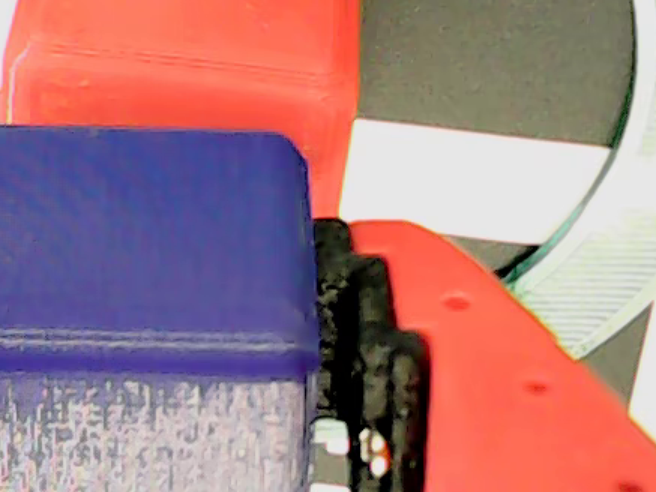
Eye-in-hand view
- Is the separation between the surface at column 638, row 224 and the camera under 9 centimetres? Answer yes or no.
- no
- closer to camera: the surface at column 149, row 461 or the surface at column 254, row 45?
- the surface at column 149, row 461
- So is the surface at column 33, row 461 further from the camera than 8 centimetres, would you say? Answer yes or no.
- yes
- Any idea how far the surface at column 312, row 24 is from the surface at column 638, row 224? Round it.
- 8 centimetres
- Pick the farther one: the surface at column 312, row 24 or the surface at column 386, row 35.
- the surface at column 386, row 35
